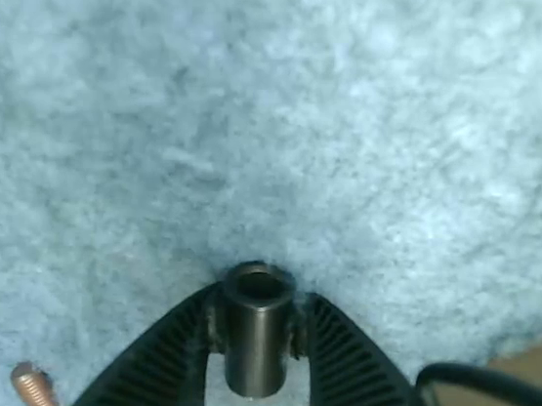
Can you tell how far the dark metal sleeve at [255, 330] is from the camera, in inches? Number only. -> 4.2
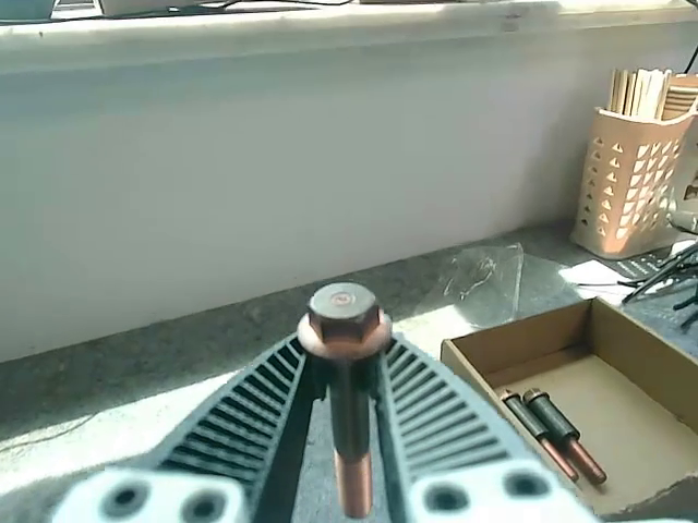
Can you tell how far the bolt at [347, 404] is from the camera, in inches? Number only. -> 4.5
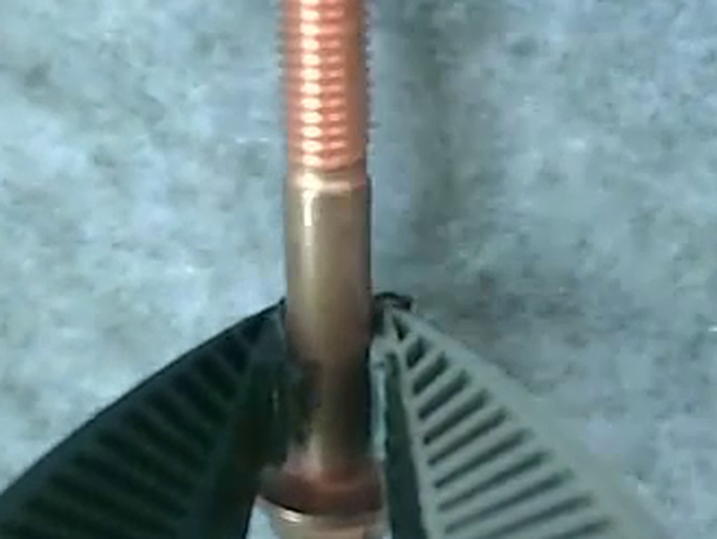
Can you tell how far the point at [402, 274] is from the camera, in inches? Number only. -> 5.2
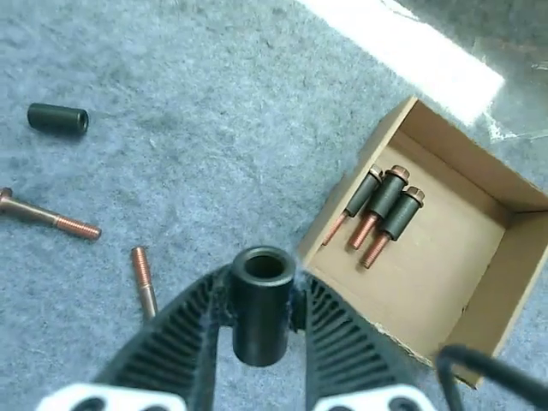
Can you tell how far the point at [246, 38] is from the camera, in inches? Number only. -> 12.3
